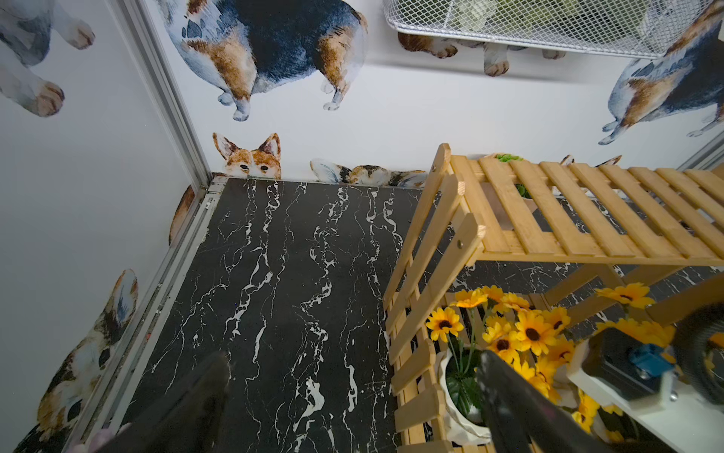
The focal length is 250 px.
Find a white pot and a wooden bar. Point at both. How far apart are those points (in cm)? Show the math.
White pot: pixel (466, 433), depth ≈ 25.3 cm
Wooden bar: pixel (536, 244), depth ≈ 17.1 cm
Offset across the image ≈ 18.4 cm
Depth offset = 25.3 - 17.1 = 8.2 cm
Straight-line distance = √(offset across the image² + depth offset²) = √(18.4² + 8.2²) = 20.1 cm
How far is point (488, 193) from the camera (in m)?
0.214
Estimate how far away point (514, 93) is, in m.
0.499
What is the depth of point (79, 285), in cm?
33.2
